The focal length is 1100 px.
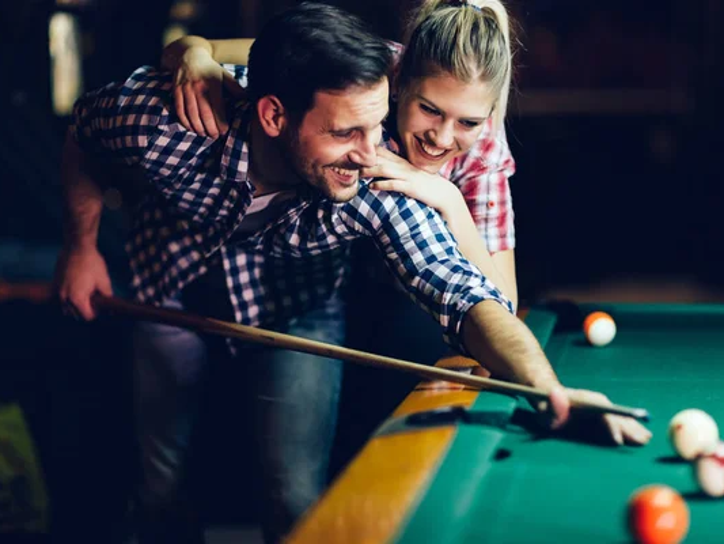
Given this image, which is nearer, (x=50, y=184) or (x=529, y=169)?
(x=50, y=184)

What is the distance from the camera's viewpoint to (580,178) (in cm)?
728

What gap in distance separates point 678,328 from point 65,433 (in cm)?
180

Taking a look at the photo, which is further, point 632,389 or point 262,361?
point 262,361

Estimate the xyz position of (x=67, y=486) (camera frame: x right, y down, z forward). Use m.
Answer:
(-0.87, 0.63, 3.27)

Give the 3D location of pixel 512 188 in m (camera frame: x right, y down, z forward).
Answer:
(0.95, -0.53, 6.97)

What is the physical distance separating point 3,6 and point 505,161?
8.97 ft

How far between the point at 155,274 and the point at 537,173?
4.90m

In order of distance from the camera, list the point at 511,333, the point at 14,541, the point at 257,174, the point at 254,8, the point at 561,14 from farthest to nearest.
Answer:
1. the point at 561,14
2. the point at 254,8
3. the point at 14,541
4. the point at 257,174
5. the point at 511,333

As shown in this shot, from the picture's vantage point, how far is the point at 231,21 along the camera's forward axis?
5.31m

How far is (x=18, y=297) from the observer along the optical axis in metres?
3.38

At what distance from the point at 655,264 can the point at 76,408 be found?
14.6 feet

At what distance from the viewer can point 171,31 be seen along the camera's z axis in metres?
5.76

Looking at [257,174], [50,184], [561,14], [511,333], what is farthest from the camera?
[561,14]

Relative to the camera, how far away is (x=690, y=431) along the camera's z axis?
1599mm

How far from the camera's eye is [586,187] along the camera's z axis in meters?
7.29

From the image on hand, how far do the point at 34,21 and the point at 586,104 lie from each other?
13.4 feet

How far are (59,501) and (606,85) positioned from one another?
5.61 meters

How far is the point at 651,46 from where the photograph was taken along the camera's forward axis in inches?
307

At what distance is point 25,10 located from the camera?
4.61 meters

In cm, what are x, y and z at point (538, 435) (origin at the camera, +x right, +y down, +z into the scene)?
(28, 26, 173)

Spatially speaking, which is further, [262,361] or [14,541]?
[14,541]

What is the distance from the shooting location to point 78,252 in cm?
261
